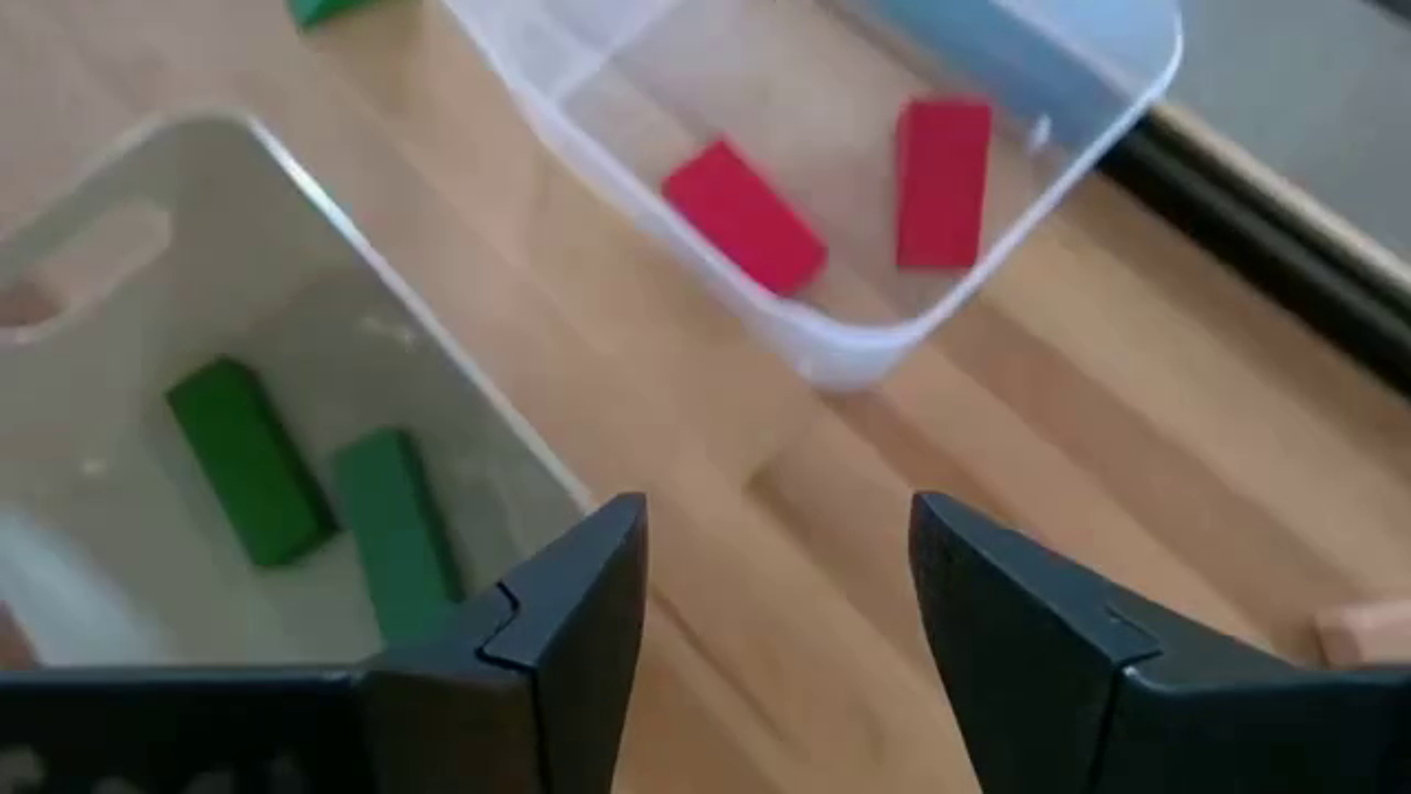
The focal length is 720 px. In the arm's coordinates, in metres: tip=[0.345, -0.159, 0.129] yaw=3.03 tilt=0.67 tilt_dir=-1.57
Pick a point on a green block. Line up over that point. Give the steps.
Green block: pixel (243, 444)
Spot straight below the gripper: (787, 577)
Error right in the image ≈ -0.187 m
Error up in the image ≈ 0.042 m
Image right, in the arm's axes = (cos(yaw), sin(yaw)) = (cos(3.03), sin(3.03)) = (-0.994, 0.111)
Image up, in the arm's axes = (-sin(yaw), cos(yaw)) = (-0.111, -0.994)
Move = error right × image right + error up × image up = -0.187 × (-0.994, 0.111) + 0.042 × (-0.111, -0.994) = (0.181, -0.063) m
Goal = tip + move = (0.345, -0.159) + (0.181, -0.063) = (0.526, -0.222) m
Length of the move = √(0.181² + (-0.063)²) = 0.192 m
Lined up already (within 0.02 m)? 0.192 ≥ 0.02, so no
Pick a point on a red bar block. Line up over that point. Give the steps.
Red bar block: pixel (717, 190)
Spot straight below the gripper: (787, 577)
Error right in the image ≈ -0.023 m
Error up in the image ≈ 0.135 m
Image right, in the arm's axes = (cos(yaw), sin(yaw)) = (cos(3.03), sin(3.03)) = (-0.994, 0.111)
Image up, in the arm's axes = (-sin(yaw), cos(yaw)) = (-0.111, -0.994)
Move = error right × image right + error up × image up = -0.023 × (-0.994, 0.111) + 0.135 × (-0.111, -0.994) = (0.008, -0.137) m
Goal = tip + move = (0.345, -0.159) + (0.008, -0.137) = (0.353, -0.296) m
Length of the move = √(0.008² + (-0.137)²) = 0.137 m
Lined up already (within 0.02 m)? 0.137 ≥ 0.02, so no
